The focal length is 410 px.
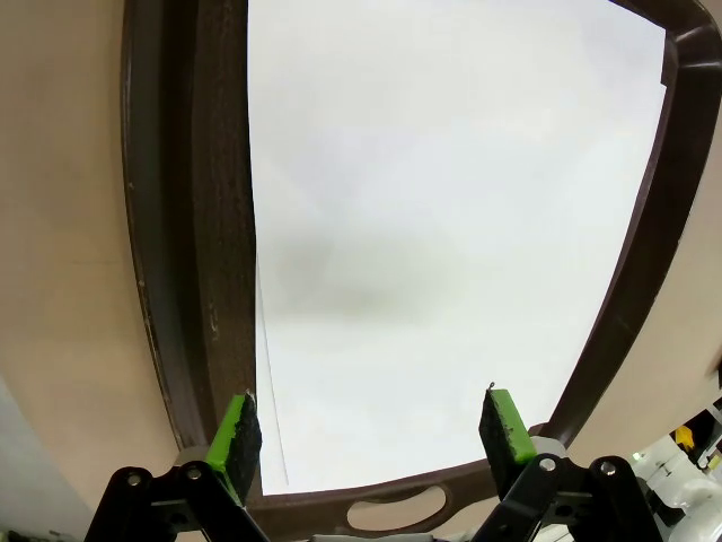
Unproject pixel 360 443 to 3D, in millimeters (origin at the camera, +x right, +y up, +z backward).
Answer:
(1, -104, -240)

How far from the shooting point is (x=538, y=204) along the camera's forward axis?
183 mm

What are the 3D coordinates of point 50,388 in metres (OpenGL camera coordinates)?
(-0.166, -0.060, -0.168)

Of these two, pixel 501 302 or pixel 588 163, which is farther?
pixel 501 302

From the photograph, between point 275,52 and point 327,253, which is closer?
point 275,52

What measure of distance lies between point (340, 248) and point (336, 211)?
1.7 centimetres

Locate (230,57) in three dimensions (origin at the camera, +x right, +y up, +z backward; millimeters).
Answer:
(-43, 73, -118)

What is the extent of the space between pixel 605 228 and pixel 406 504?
10.25 inches

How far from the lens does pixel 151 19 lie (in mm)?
91

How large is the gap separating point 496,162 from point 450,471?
9.81 inches

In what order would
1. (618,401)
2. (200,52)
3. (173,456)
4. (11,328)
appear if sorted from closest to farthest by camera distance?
(200,52) → (11,328) → (173,456) → (618,401)

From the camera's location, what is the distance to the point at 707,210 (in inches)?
9.53

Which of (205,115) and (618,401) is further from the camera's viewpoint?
(618,401)

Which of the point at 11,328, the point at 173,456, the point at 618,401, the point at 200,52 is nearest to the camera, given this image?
the point at 200,52

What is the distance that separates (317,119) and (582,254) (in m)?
0.17

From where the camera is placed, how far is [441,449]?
0.28m

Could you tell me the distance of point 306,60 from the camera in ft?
0.41

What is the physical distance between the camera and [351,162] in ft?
0.49

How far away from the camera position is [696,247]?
26.1cm

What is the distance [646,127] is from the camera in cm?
17.7

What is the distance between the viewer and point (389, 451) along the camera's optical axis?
255mm

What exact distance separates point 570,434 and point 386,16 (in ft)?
1.06

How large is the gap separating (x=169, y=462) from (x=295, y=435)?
8.6cm
